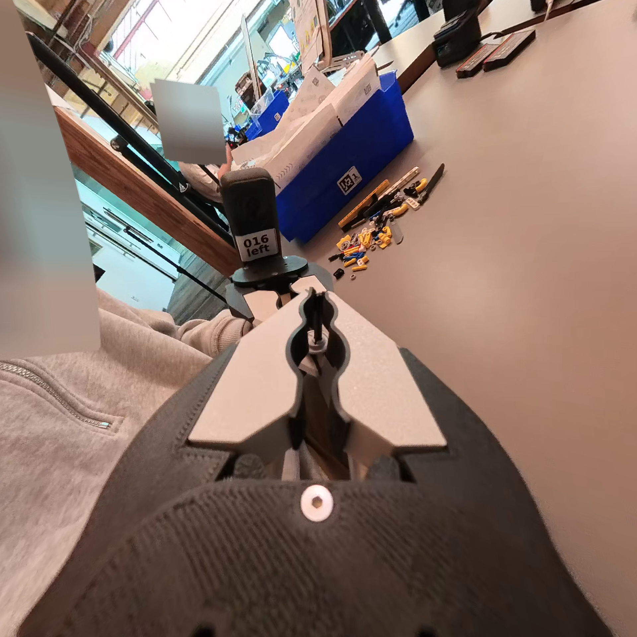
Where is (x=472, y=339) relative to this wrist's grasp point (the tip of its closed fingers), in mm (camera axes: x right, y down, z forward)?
(125, 32, 65)

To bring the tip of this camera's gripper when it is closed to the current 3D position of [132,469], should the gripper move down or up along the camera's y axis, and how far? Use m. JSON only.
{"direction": "down", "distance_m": 0.048}

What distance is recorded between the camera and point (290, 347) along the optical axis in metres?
0.095

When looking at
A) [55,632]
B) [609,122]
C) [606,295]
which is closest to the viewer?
[55,632]

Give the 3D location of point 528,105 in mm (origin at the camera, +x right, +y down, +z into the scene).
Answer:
(256, -260, 326)

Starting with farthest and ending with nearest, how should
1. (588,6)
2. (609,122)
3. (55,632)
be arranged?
(588,6) → (609,122) → (55,632)

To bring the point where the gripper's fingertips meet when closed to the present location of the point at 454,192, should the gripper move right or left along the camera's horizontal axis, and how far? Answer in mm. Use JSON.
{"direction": "right", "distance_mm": 166}

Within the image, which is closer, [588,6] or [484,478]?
[484,478]

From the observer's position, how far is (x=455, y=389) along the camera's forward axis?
206 mm

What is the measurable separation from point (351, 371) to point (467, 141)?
0.427 m

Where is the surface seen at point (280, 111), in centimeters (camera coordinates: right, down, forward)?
(-23.7, -129.2, 167.0)

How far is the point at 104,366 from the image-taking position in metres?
0.224

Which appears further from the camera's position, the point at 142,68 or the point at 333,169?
the point at 142,68

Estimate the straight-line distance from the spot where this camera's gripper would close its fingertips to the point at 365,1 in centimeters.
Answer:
170.2

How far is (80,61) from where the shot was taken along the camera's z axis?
4.148 m

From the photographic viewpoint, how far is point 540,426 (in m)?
0.163

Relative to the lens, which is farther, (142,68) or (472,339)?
(142,68)

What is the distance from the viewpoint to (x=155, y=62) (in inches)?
177.28

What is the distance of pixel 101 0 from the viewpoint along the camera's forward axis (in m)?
3.774

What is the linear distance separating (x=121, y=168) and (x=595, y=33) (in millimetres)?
1829

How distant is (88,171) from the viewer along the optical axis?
1413mm

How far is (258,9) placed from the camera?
14.257 feet

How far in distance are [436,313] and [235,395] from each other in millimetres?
224

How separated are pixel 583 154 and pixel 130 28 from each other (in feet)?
22.237

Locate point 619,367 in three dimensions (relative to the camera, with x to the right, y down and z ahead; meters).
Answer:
(0.174, 0.028, 0.155)

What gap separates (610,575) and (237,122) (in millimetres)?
4793

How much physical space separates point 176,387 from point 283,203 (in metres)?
0.339
